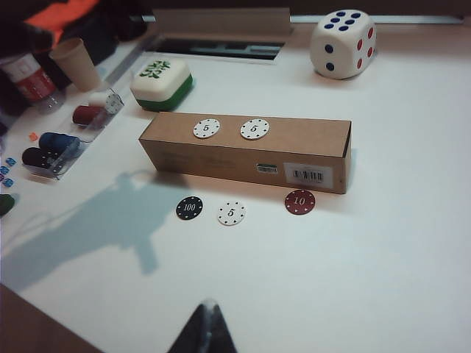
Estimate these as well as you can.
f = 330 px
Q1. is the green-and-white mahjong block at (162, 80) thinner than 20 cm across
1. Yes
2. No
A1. 1

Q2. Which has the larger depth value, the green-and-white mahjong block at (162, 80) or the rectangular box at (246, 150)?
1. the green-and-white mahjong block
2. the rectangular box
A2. 1

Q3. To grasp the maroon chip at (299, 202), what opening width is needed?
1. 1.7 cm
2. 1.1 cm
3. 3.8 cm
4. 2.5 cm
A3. 3

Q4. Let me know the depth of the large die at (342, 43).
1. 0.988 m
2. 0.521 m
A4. 2

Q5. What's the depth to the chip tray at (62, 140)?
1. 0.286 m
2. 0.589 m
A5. 2

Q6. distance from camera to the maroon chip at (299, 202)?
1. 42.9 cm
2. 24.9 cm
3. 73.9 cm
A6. 1

